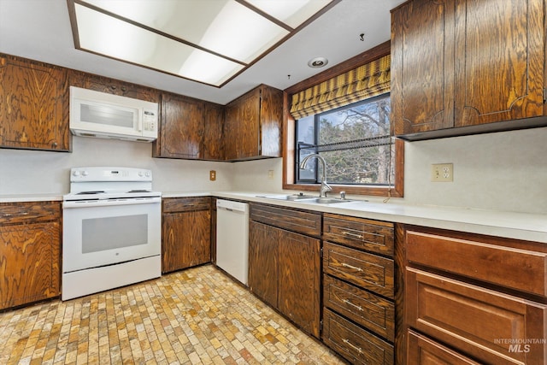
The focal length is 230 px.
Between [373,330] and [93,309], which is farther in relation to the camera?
[93,309]

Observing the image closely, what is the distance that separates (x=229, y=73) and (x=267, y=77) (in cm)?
38

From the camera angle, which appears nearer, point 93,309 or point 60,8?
point 60,8

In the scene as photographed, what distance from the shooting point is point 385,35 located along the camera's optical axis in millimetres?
1624

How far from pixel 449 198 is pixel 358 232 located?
0.67 meters

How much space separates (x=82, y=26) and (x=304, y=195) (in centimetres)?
217

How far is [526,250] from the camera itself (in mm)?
788

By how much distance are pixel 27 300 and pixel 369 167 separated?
10.2ft

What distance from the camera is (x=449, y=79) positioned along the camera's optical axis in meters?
1.17

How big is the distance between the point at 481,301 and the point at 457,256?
0.17 meters

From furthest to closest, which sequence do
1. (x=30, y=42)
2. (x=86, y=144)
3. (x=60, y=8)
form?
(x=86, y=144) > (x=30, y=42) > (x=60, y=8)

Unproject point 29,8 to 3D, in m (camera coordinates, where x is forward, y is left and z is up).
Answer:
(1.42, 1.51, 1.08)

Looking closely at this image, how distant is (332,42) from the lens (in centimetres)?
171

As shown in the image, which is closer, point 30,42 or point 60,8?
point 60,8

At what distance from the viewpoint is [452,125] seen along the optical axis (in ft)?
3.85

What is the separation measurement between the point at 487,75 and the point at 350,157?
1.15 metres

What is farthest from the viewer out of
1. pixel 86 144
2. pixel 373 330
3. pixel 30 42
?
pixel 86 144

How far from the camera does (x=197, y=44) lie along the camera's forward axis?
174cm

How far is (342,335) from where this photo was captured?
4.45 ft

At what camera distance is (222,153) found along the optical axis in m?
3.26

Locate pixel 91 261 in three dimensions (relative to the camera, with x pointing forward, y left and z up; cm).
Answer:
(214, 169, -73)

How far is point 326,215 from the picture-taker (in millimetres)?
1442

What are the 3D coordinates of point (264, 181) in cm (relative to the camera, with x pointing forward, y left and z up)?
(297, 12, 1)
